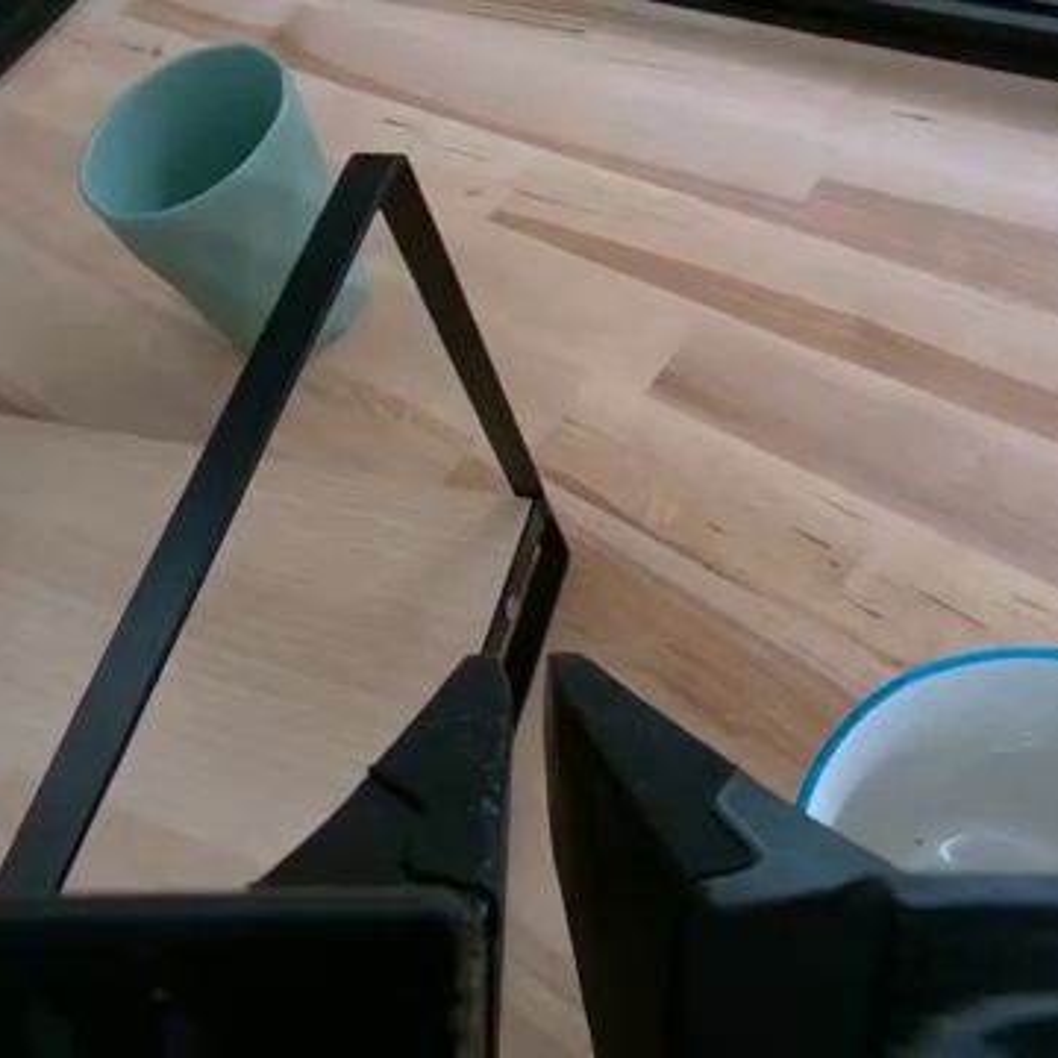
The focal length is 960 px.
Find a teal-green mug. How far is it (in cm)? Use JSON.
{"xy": [195, 107], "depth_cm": 38.3}
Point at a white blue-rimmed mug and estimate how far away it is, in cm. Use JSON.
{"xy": [1030, 759], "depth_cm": 19.6}
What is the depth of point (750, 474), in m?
0.322
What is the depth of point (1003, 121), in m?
0.351
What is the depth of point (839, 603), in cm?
29.2
